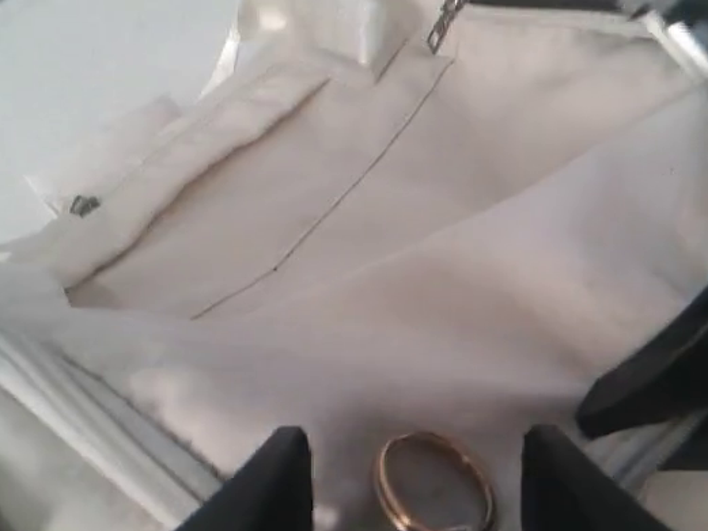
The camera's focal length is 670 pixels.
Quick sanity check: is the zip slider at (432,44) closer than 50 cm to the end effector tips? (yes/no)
Yes.

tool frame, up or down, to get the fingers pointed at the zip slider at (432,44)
Up.

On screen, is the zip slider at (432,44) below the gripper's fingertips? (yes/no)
No.

